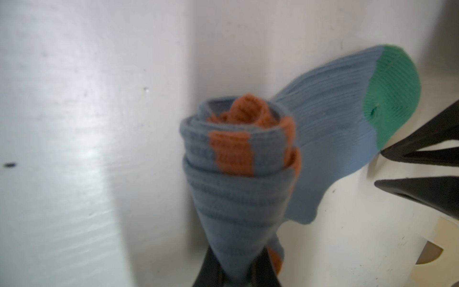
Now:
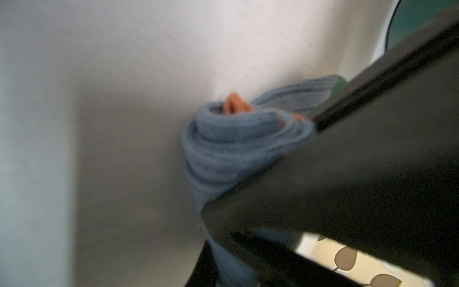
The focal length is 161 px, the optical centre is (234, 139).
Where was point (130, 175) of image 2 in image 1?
[182, 234]
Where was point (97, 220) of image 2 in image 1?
[168, 259]
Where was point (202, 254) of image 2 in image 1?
on the gripper
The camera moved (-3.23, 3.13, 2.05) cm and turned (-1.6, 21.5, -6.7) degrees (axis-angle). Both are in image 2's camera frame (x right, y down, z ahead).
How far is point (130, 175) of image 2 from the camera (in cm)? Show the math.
In image 1: (182, 234)
Lens distortion: small, but non-square pixels can throw off triangulation
Depth by eye ≈ 5.5 cm
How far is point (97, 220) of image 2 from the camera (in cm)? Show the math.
In image 1: (168, 259)
Lens distortion: small, but non-square pixels can throw off triangulation
Depth by eye ≈ 5.3 cm
